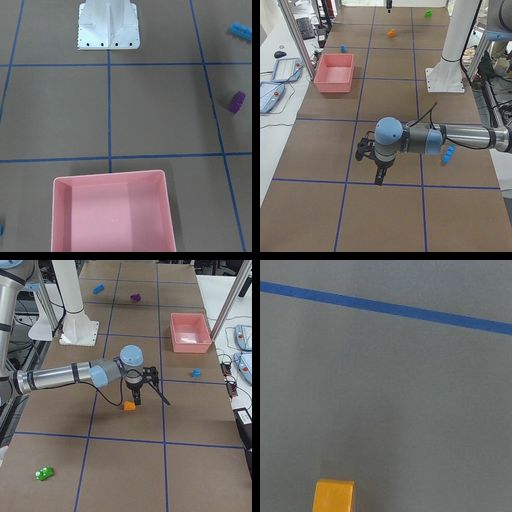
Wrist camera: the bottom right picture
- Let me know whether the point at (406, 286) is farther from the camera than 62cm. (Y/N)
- N
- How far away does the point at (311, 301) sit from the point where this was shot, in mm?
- 358mm
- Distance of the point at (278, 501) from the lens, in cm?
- 34.5cm
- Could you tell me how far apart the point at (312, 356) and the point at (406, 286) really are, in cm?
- 10.9cm
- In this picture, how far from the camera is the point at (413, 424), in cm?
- 35.1cm
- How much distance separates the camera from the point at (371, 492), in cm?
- 34.7cm
